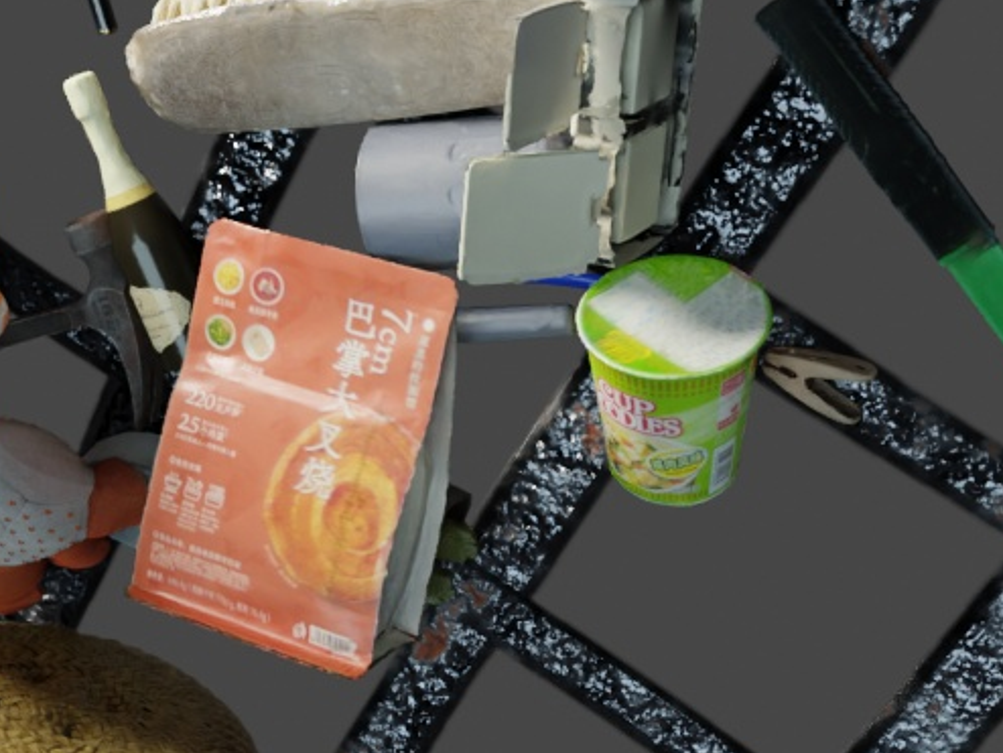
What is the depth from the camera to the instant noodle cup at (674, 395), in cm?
98.5
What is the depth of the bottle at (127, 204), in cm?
112.1
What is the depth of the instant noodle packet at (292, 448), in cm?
103.3
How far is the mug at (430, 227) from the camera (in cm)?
100.5
